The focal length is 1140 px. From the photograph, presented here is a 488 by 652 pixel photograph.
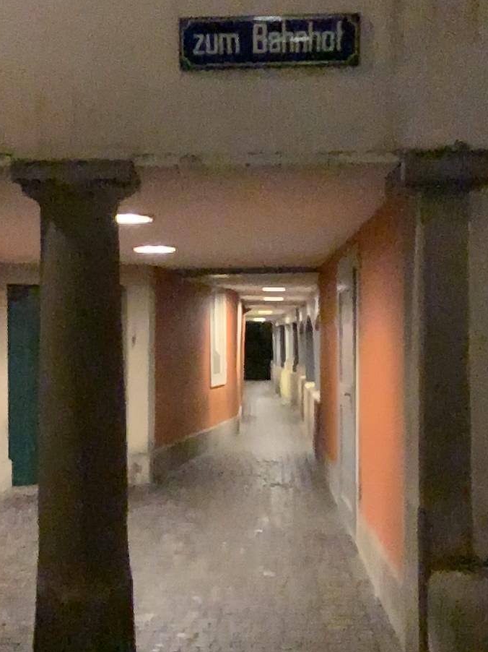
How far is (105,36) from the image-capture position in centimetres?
483

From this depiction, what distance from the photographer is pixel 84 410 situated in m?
4.84

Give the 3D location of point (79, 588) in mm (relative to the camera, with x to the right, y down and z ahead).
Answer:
(-702, 1115, 4813)

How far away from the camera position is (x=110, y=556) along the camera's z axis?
485cm

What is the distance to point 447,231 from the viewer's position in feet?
15.7

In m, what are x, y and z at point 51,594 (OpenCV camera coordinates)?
(-0.83, 1.15, 4.87)

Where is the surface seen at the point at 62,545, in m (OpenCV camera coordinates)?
(-0.78, 0.94, 4.85)

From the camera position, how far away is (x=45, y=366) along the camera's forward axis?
4.94m

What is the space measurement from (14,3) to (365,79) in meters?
1.52

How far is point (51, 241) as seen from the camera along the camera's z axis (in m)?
4.92

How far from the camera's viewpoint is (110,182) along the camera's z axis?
4.93 metres

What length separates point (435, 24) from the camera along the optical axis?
483cm

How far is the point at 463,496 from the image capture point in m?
4.79
